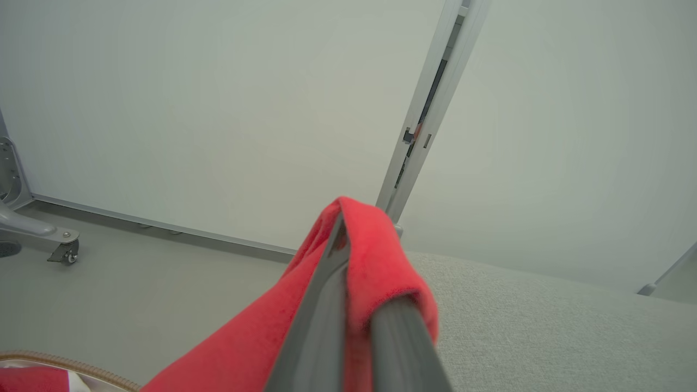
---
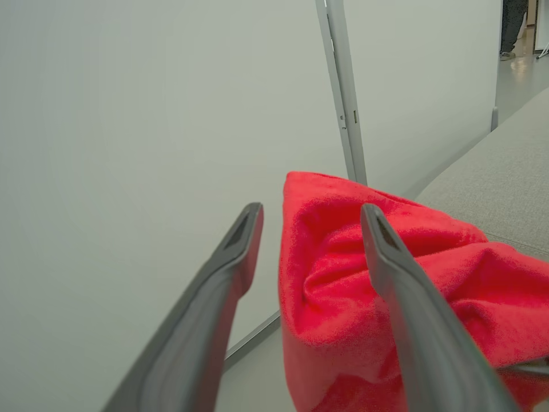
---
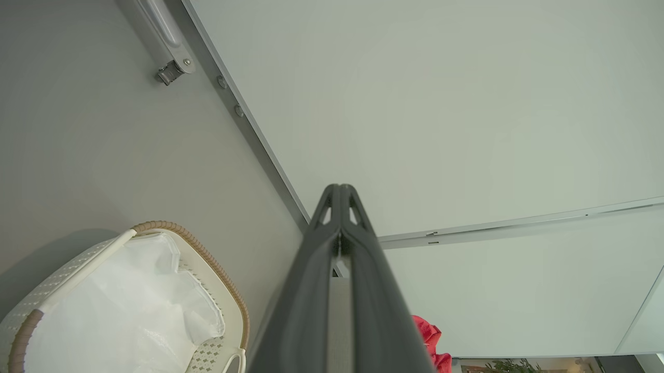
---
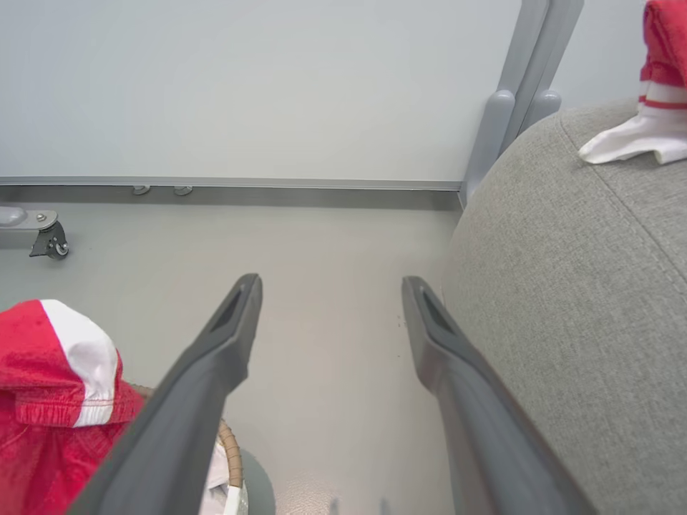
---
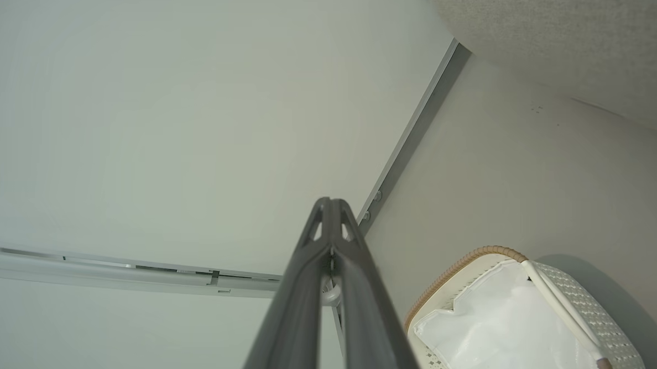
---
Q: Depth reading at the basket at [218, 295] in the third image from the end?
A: The basket at [218, 295] in the third image from the end sits about 448 mm away.
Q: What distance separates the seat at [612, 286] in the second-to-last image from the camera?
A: It's 189 mm away.
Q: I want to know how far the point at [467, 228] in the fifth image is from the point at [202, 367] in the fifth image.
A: About 705 mm.
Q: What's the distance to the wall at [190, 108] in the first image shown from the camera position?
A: Somewhere near 600 mm.
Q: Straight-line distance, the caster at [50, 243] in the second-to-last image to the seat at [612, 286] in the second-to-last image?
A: It comes to 738 mm.
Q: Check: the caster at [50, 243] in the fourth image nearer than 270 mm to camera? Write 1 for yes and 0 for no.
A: 0
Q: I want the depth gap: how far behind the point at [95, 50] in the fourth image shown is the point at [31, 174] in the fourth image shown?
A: Just about 155 mm.
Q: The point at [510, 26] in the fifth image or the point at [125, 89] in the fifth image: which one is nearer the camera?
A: The closer one is the point at [510, 26] in the fifth image.
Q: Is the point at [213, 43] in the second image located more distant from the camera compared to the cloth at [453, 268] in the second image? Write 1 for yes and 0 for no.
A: 1
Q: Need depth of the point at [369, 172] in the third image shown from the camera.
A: That's 751 mm.
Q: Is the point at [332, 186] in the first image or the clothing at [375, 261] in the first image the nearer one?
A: The clothing at [375, 261] in the first image is nearer the lens.
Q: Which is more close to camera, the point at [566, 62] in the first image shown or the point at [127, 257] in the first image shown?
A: Going with the point at [566, 62] in the first image shown.
